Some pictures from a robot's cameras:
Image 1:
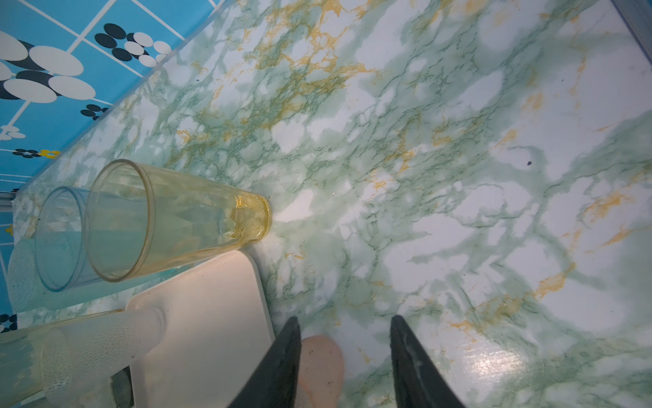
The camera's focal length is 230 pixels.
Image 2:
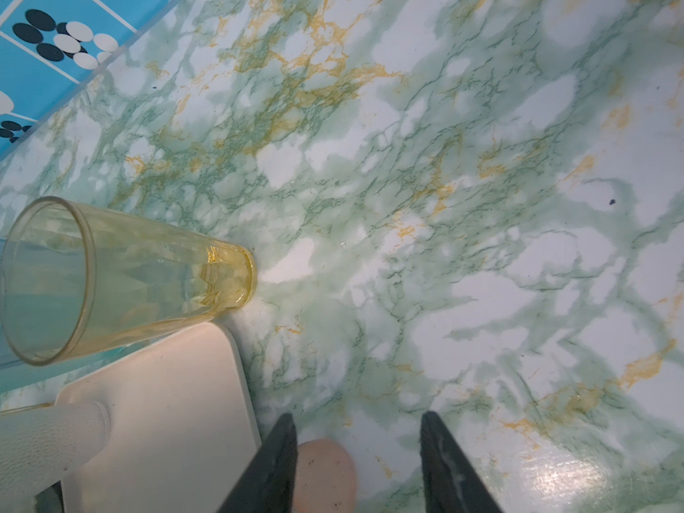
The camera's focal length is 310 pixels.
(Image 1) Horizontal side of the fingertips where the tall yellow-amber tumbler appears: left
